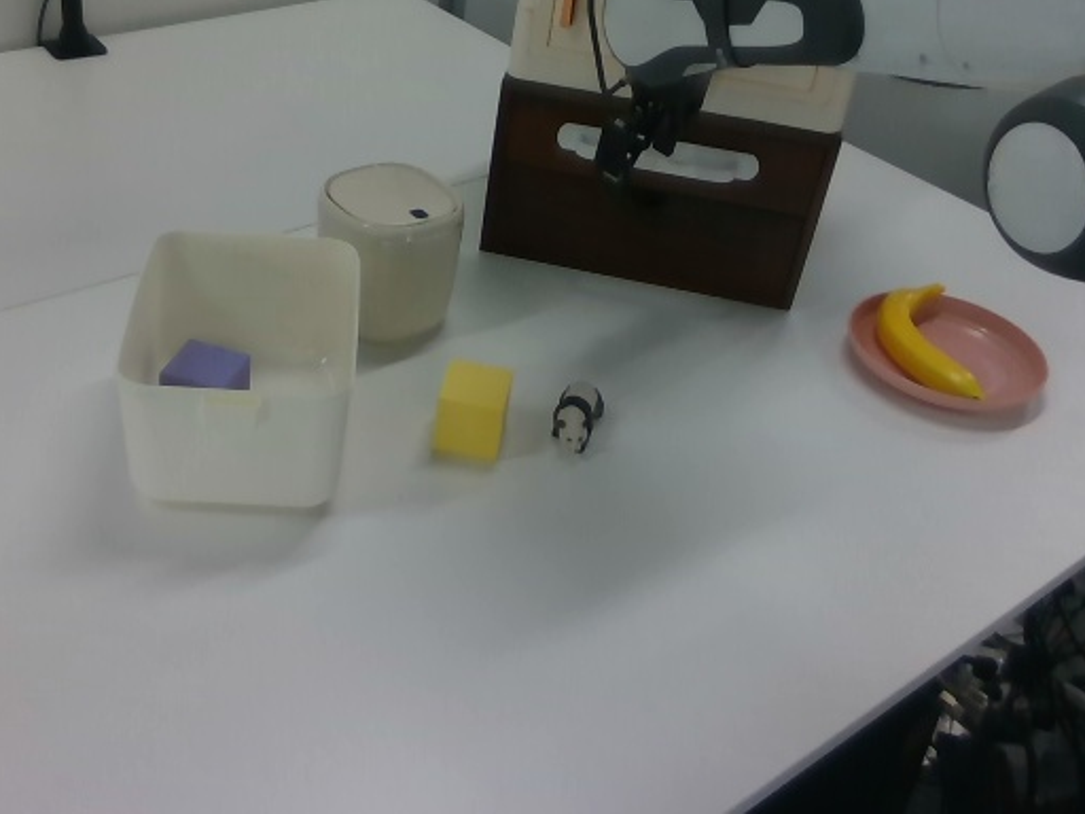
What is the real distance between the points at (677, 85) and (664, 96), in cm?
1.6
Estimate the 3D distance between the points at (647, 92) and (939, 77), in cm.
38.6
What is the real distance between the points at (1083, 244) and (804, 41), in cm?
25.0
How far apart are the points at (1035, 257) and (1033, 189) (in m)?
0.041
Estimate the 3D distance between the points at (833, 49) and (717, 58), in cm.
10.4
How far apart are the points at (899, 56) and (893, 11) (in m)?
0.029
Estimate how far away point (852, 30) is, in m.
0.801
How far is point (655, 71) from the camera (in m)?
0.969
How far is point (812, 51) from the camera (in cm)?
82.4
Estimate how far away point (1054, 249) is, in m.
0.648
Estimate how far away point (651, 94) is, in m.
1.155
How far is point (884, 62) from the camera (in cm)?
80.5
